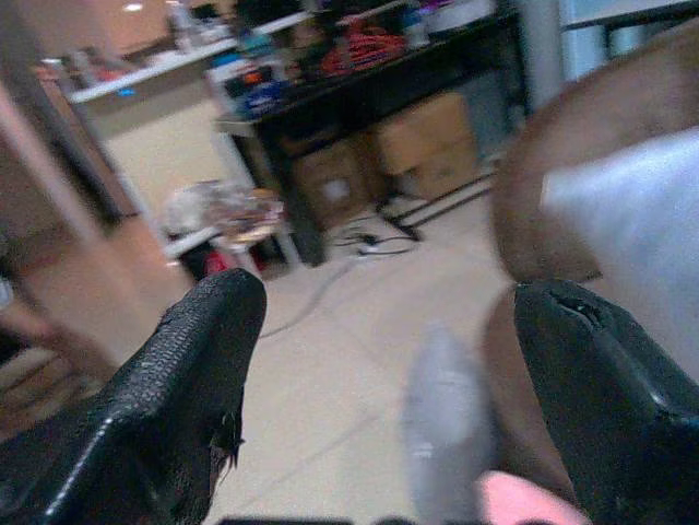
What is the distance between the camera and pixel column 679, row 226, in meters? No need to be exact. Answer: Approximately 0.25 meters.
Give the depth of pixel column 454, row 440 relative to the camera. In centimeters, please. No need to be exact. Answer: Close to 62 centimeters.
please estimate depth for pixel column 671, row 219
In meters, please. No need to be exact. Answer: Approximately 0.25 meters.
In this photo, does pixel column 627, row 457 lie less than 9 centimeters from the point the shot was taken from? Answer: yes
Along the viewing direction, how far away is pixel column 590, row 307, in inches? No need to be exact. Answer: Around 3 inches.
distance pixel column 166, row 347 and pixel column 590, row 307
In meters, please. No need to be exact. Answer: Approximately 0.07 meters.
